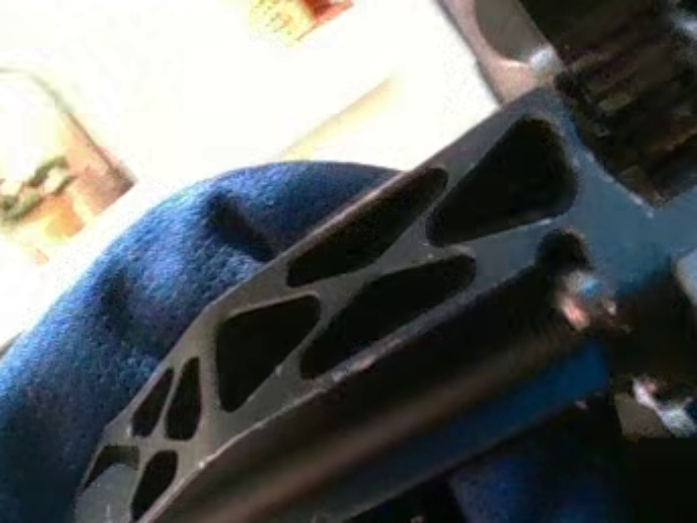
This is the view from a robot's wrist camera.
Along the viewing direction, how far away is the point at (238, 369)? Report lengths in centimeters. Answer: 8.2
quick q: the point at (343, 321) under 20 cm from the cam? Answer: yes
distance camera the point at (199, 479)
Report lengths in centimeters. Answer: 7.4
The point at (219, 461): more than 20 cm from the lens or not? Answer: no
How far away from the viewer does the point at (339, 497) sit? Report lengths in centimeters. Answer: 7.2
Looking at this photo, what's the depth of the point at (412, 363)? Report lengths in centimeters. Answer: 6.7
